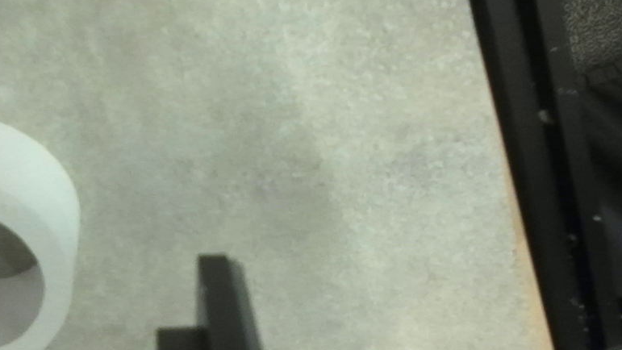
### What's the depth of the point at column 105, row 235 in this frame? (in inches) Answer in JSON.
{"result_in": 10.1}

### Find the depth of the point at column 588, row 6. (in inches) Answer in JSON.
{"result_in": 46.8}

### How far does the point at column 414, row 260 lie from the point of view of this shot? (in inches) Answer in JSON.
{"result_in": 11.0}

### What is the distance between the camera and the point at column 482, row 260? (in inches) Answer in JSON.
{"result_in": 11.2}

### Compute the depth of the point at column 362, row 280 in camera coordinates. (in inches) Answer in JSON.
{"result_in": 11.0}

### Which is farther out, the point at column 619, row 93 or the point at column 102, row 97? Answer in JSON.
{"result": "point at column 619, row 93"}

